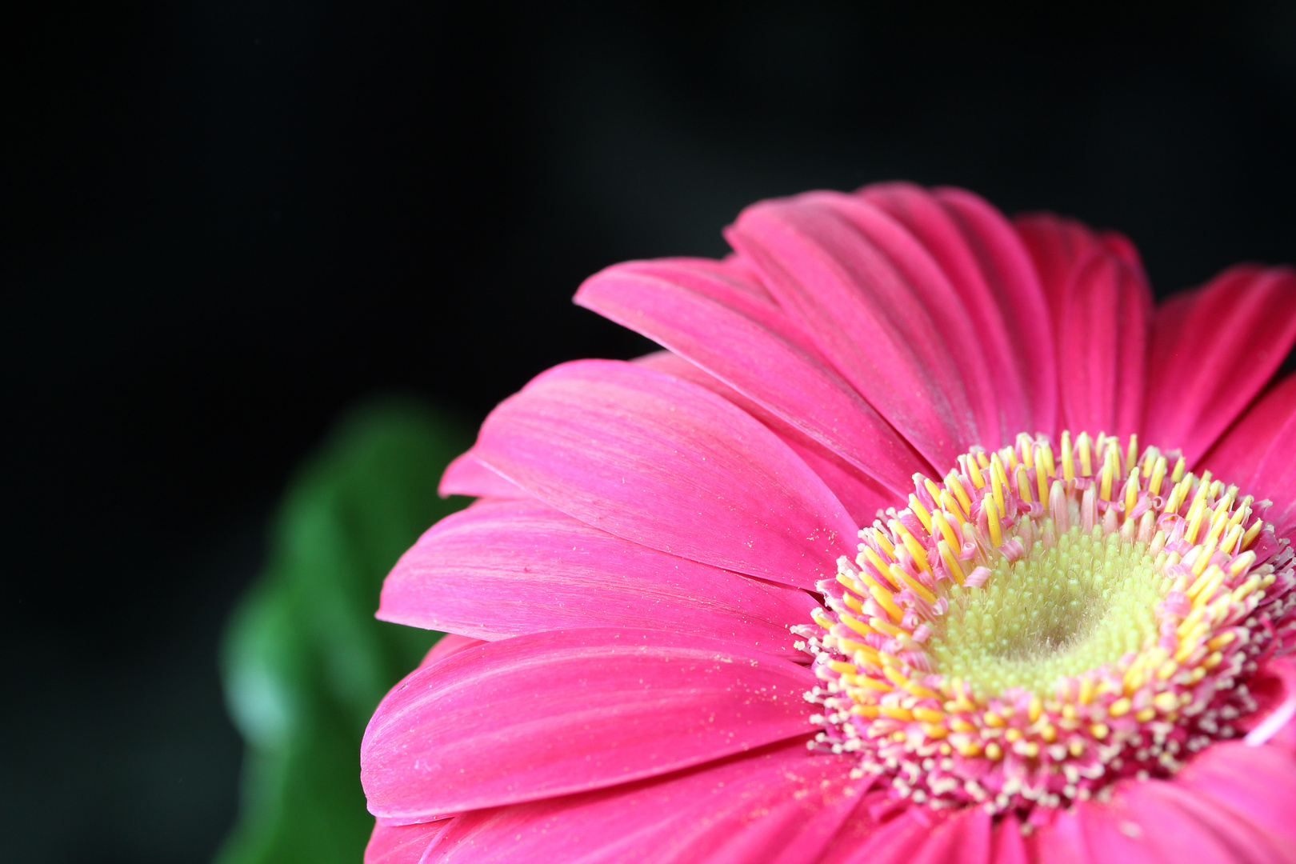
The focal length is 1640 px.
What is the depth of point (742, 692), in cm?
9.9
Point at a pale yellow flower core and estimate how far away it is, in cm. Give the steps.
Position in the image: (1046, 623)
Endpoints: (809, 697), (1291, 550)
Span in pixels = √((1291 - 809)² + (697 - 550)²) = 504 px
Real span ≈ 3.2 cm
Depth = focal length · real span / span in pixels = 1640 · 3.2 / 504 = 10.4 cm
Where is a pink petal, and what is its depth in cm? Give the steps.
Position in the image: (570, 718)
Endpoints: (361, 753), (815, 679)
Span in pixels = √((815 - 361)² + (753 - 679)²) = 460 px
Real span ≈ 2.7 cm
Depth = focal length · real span / span in pixels = 1640 · 2.7 / 460 = 9.6 cm
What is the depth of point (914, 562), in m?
0.110
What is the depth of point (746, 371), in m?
0.112
